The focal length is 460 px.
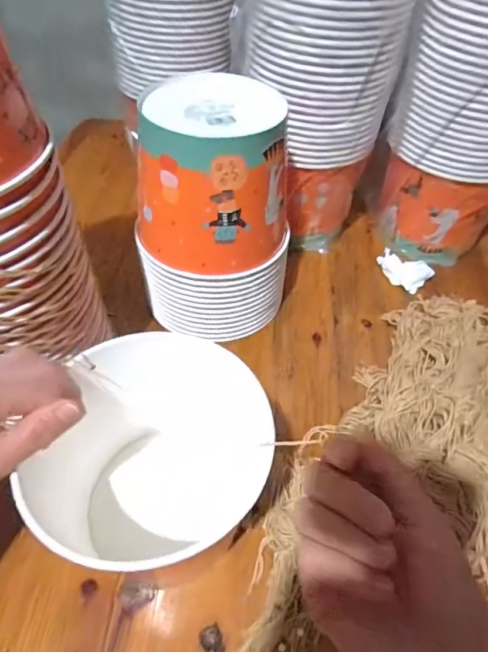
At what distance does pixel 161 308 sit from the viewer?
1.692 ft

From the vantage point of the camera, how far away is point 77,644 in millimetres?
335

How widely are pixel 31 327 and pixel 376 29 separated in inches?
16.06

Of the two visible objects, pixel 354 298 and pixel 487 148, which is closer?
pixel 487 148

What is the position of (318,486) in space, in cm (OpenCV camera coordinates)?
(3.8, 8.1, 23.0)

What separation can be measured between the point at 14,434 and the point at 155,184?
239 millimetres

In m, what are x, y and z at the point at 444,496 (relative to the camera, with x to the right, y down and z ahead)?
(0.157, 0.133, 0.356)

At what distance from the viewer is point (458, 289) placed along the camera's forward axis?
1.955 ft

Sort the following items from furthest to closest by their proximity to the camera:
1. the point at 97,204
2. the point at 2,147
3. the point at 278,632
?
the point at 97,204 → the point at 278,632 → the point at 2,147

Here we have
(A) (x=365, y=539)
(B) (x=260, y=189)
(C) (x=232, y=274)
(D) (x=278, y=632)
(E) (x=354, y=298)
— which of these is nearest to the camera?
(A) (x=365, y=539)

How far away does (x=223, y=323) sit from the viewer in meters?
0.517

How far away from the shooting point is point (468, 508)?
35.0 centimetres

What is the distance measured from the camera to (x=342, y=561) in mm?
208

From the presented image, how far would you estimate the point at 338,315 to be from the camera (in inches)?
21.92

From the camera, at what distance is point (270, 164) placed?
397 millimetres

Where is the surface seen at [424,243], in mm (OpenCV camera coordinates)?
(237, -109, 600)

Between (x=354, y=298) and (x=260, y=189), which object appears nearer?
(x=260, y=189)

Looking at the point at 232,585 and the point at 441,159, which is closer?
the point at 232,585

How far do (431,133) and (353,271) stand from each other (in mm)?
187

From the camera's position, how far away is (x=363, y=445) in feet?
0.768

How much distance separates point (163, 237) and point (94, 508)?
0.819 feet

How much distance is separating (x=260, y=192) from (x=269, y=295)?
0.135 metres

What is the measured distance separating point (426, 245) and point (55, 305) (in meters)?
0.467
